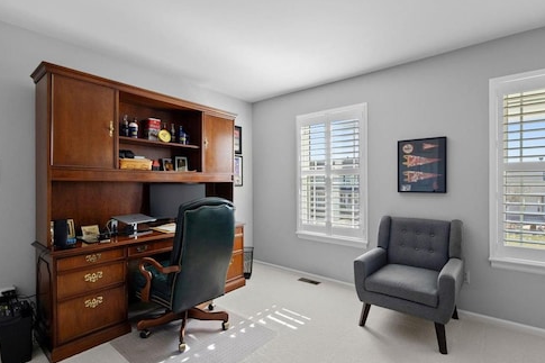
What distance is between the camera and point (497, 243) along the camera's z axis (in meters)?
2.69

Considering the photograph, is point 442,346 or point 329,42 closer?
point 442,346

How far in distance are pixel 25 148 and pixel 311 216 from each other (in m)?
3.27

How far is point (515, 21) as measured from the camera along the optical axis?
93.7 inches

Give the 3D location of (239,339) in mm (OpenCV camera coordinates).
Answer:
(-277, 1373, 2493)

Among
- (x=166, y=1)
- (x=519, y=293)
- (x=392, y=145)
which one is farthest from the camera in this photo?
(x=392, y=145)

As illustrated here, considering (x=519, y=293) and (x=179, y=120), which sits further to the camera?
(x=179, y=120)

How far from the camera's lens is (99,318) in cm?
245

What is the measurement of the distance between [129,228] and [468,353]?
3134 millimetres

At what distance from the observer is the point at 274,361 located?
86.1 inches

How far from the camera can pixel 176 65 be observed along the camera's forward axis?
3.40m

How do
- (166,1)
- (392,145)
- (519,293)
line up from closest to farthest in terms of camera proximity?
(166,1) → (519,293) → (392,145)

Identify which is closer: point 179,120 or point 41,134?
point 41,134

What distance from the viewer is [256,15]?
233cm

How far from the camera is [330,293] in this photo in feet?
11.4

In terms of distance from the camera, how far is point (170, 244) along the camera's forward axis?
296 cm

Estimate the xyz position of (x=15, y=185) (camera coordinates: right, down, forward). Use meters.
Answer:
(-2.24, 0.04, 2.56)

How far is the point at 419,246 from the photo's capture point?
115 inches

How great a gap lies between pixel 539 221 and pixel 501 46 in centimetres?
167

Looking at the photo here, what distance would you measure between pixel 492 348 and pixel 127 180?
3529mm

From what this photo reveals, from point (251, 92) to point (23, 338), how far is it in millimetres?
3668

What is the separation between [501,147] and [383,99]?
132cm

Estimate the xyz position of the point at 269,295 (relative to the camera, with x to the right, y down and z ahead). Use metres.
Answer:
(-0.03, 1.36, 3.43)
